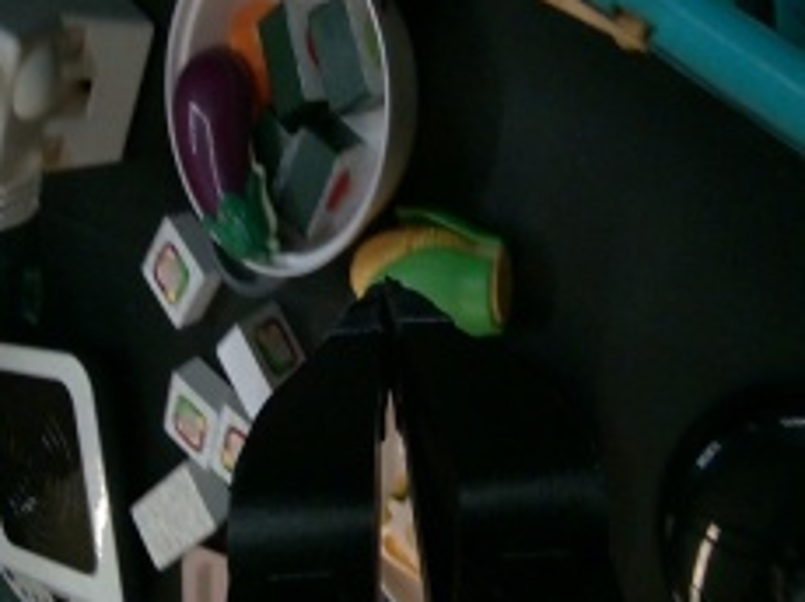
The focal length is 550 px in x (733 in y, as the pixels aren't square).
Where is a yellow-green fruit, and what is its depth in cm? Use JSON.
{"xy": [428, 264], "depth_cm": 22.8}
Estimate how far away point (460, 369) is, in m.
0.096
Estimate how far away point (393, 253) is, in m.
0.239
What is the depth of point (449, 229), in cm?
23.6
